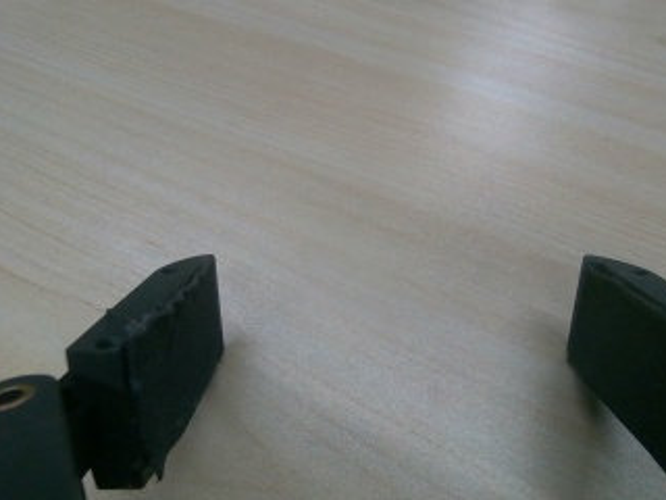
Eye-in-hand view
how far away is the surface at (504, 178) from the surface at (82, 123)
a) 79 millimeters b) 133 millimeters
b) 133 millimeters
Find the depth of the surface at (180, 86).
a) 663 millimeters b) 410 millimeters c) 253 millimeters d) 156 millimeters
d) 156 millimeters
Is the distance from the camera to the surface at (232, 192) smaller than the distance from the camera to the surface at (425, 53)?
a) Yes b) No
a) Yes
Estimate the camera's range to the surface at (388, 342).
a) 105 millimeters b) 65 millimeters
a) 105 millimeters
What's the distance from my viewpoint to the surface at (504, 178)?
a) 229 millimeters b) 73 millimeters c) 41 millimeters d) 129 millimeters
d) 129 millimeters
